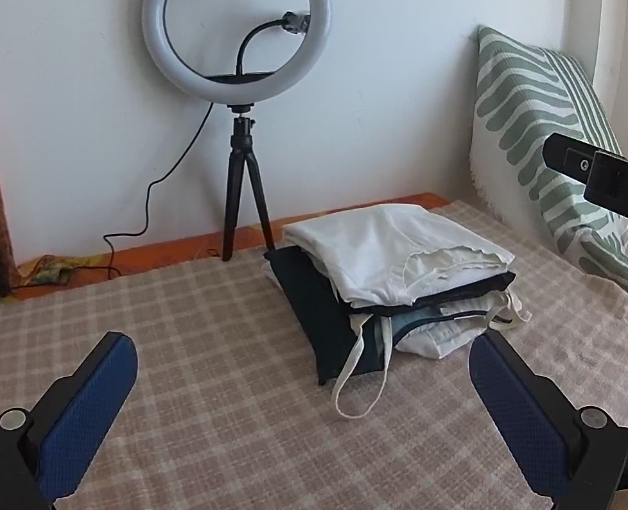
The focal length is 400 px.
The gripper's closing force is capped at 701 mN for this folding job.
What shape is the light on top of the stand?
It is shaped like a ring.
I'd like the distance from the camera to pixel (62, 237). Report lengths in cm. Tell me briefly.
51.9 centimeters from the camera.
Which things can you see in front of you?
Ring light, tripod, folded fabrics, cushion, checked cloth
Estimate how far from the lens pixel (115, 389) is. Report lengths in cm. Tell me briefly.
9.3 centimeters from the camera.
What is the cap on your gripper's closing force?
701 mN
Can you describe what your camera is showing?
A pile of folded fabric items sits on a checked cloth between your gripper's jaws, with a ring light on a tripod and a green-and-white patterned cushion behind it.
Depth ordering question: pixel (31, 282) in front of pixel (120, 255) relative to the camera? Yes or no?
yes
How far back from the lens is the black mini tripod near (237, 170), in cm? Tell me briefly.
54.6 centimeters.
